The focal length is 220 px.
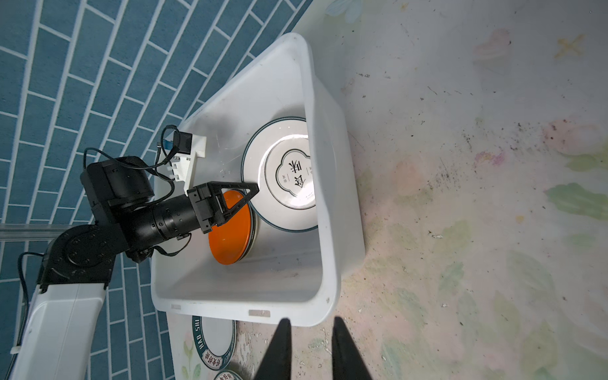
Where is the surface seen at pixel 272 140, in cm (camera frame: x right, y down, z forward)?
(-5.2, -7.6, 37.9)

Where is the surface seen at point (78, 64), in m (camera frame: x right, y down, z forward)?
(-0.400, -0.206, 0.415)

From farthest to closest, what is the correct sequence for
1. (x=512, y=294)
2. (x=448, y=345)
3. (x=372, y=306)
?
(x=372, y=306) → (x=448, y=345) → (x=512, y=294)

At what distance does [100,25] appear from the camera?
1.273 feet

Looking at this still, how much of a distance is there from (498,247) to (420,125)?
17.0 centimetres

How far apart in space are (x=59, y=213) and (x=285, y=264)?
2.286ft

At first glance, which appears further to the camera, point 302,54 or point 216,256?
point 216,256

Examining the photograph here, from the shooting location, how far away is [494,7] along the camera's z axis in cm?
28.3

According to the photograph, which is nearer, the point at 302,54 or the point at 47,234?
the point at 302,54

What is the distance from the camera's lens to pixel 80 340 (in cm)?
23.6

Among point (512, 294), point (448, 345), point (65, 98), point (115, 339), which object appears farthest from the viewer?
point (115, 339)

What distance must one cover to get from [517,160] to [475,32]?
0.163 meters

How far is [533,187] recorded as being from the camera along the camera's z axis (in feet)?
0.772

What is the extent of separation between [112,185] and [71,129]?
330 mm

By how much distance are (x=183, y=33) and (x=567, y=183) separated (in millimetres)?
606

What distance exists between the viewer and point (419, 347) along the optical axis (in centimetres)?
27.5

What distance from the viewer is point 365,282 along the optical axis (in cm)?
32.9

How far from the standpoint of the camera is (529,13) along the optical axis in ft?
0.856

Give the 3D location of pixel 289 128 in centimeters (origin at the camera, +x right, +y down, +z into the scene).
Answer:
(-2.2, -9.2, 37.0)

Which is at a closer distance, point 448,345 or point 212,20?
point 448,345

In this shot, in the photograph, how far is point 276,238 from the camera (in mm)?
445

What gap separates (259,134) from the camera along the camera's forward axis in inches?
14.83
